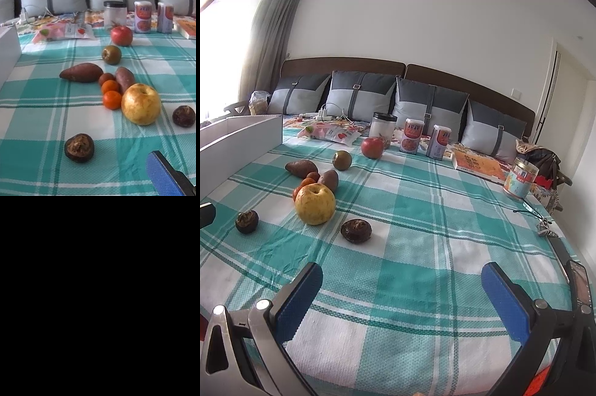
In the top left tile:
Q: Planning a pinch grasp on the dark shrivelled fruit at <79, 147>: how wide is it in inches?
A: 1.5
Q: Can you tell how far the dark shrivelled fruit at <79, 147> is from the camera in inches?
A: 8.4
